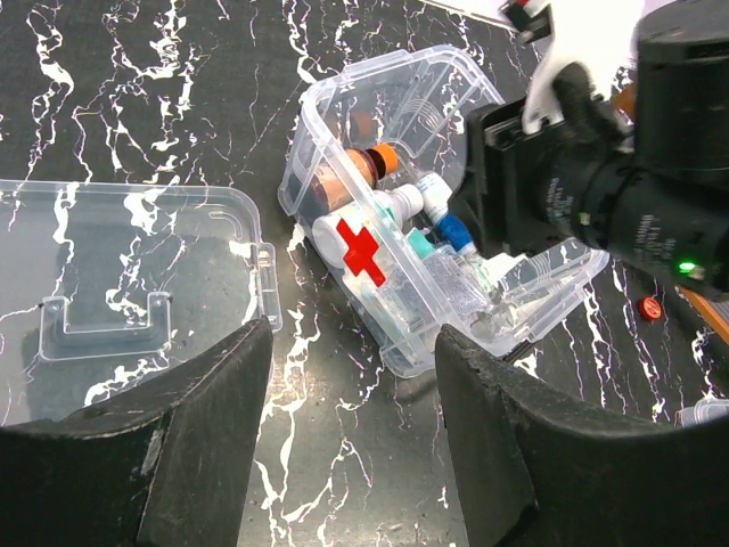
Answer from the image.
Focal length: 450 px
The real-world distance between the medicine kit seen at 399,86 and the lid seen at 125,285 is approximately 26.0 centimeters.
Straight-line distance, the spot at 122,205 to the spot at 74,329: 10.2 centimeters.
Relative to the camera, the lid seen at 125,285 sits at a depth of 32.8 centimeters.
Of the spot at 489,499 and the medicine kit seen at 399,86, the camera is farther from the medicine kit seen at 399,86.
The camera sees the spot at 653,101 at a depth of 16.4 centimeters.
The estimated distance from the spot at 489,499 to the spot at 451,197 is 27.7 centimeters.
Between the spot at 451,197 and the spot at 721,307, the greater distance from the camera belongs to the spot at 721,307.
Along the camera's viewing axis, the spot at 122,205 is 34.7 centimeters out.
